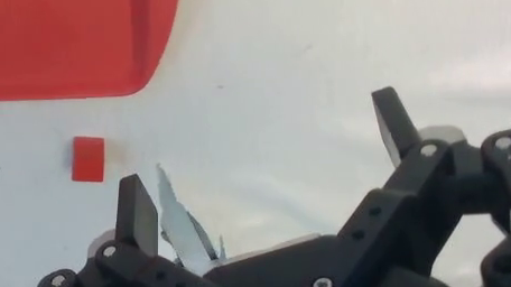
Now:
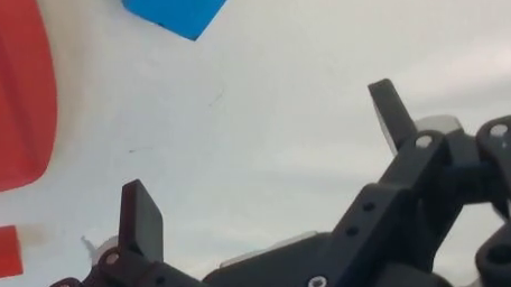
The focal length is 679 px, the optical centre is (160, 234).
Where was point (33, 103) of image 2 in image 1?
[155, 10]
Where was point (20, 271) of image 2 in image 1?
[100, 180]
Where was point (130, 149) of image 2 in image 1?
[220, 83]
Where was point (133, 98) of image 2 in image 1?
[234, 32]
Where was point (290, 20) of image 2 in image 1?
out of view
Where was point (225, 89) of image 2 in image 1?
[314, 41]
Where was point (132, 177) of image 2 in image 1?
[215, 111]
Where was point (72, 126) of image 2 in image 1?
[177, 48]
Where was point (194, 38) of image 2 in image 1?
out of view
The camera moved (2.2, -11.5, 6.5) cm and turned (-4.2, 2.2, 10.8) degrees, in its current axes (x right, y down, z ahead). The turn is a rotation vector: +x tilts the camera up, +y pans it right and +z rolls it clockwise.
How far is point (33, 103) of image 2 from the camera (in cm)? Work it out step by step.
Same point in image 1: (155, 10)
Lens distortion: small
Corrected for the turn = (155, 10) rotated by (4.2, -2.2, -10.8) degrees = (81, -39)
Disparity in y = -39 - 103 = -142 px
Pixels from centre = -39 - 234 = -273 px
Depth = (focal length · move down - pixels from centre · move ahead) / disparity = (679 · (-11.5) - (-273) · 6.5) / (-142) = (-7808.5 - (-1774.5)) / (-142) = -6034 / (-142) = 42.5 cm
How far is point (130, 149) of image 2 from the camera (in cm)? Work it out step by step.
Same point in image 1: (220, 83)
Lens distortion: small
Corrected for the turn = (220, 83) rotated by (4.2, -2.2, -10.8) degrees = (160, 24)
Disparity in y = 24 - 149 = -125 px
Pixels from centre = 24 - 234 = -210 px
Depth = (focal length · move down - pixels from centre · move ahead) / disparity = (679 · (-11.5) - (-210) · 6.5) / (-125) = (-7808.5 - (-1365)) / (-125) = -6443.5 / (-125) = 51.5 cm
